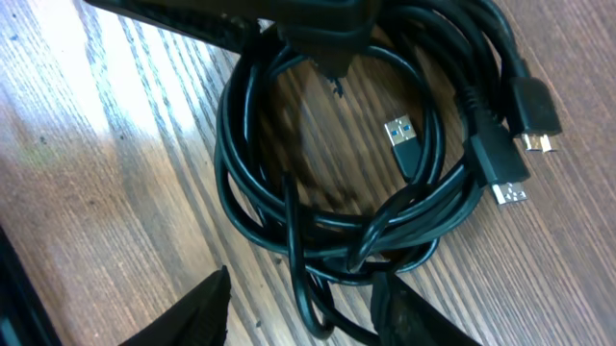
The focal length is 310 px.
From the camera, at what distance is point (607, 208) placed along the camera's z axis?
0.15 meters

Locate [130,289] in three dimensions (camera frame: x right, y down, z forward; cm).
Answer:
(-10.0, 6.8, 17.8)

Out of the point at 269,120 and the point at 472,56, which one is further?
the point at 269,120

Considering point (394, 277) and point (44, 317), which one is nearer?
point (394, 277)

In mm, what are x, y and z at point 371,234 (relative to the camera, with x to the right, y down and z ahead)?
(27, 25, 127)

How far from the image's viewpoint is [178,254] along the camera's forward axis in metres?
0.17

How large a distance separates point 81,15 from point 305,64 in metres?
0.13

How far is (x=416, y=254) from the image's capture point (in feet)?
0.48

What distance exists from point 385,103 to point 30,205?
0.698ft

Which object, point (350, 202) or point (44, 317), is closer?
point (350, 202)

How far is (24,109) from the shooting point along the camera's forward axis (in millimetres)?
182

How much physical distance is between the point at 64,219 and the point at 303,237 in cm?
14.6

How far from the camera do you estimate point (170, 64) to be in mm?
170

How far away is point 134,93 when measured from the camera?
174 mm

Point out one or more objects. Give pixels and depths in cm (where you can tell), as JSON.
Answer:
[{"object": "blue-tongued USB plug", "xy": [404, 135], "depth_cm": 15.6}, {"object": "cables", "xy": [327, 221]}]

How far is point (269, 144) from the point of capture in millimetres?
165

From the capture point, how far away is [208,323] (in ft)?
0.24

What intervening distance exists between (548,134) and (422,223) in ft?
0.18
